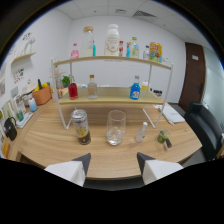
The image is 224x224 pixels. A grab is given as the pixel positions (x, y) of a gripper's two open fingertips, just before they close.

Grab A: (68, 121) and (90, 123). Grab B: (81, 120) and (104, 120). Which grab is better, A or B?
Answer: A

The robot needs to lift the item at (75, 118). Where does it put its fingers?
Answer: [[70, 122], [89, 118]]

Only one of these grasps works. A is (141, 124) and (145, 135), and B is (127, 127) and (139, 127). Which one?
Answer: A

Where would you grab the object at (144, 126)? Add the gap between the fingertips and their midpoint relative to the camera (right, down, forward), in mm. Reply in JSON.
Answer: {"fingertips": [[137, 130], [149, 130]], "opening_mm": 52, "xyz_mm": [126, 70, 331]}

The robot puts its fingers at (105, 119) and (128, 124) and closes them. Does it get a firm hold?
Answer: Yes

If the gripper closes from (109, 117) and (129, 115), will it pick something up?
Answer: No

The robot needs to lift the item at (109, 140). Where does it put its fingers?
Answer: [[104, 121], [128, 123]]

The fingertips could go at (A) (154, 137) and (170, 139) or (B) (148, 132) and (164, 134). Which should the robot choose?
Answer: A

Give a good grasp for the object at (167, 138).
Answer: [[155, 137], [169, 137]]

